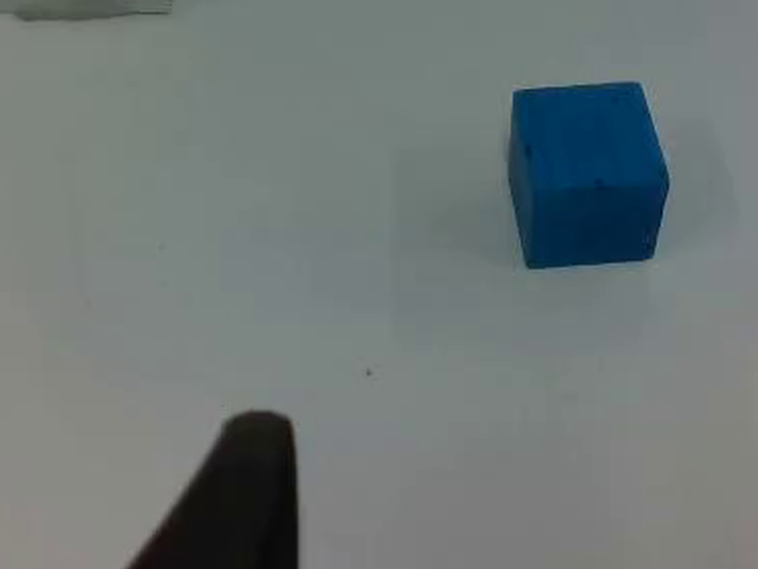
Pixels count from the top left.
(1) In this picture, how far from the camera is the single blue block at (588, 171)? [cm]
Solution: roughly 43.6 centimetres
(2) To pick up the single blue block at (588, 171), how wide is it across? [cm]
Solution: roughly 6.1 centimetres
